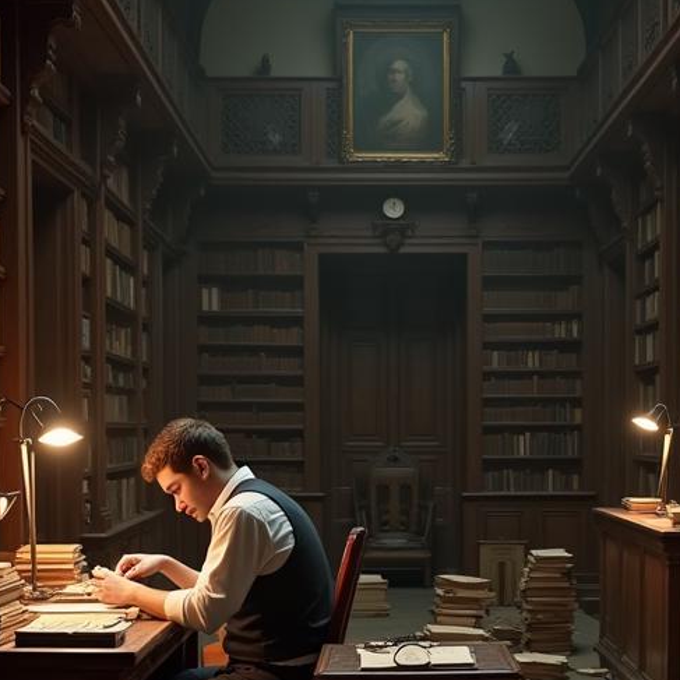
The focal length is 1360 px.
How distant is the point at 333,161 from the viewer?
451 inches

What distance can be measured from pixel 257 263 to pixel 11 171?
6.15 meters

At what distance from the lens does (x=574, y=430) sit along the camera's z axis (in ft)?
37.7

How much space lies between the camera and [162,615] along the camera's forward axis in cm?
399

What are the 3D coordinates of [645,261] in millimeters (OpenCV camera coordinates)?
(2211, -563, 9844)

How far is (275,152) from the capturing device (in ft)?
37.5

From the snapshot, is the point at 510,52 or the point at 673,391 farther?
the point at 510,52

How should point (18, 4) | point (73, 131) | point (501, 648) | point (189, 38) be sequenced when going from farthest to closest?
point (189, 38)
point (73, 131)
point (18, 4)
point (501, 648)

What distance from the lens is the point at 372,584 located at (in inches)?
390

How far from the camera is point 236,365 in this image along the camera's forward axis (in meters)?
11.8

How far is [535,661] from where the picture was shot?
23.2ft

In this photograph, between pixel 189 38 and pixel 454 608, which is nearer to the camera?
pixel 454 608

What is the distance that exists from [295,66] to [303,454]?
3.33 metres

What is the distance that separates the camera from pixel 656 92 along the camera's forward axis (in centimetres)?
829

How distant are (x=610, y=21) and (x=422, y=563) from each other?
4.72 metres

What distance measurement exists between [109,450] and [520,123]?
4767 millimetres

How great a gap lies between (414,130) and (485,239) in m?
1.08

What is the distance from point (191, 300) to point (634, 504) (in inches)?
207

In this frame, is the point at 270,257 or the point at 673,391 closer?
the point at 673,391

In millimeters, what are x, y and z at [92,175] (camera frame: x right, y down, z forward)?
(-1363, -901, 7753)

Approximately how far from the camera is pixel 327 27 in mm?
12014

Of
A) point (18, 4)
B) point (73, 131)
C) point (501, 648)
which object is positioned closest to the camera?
point (501, 648)

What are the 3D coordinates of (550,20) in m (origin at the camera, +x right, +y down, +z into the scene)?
(1.82, -2.73, 11.96)
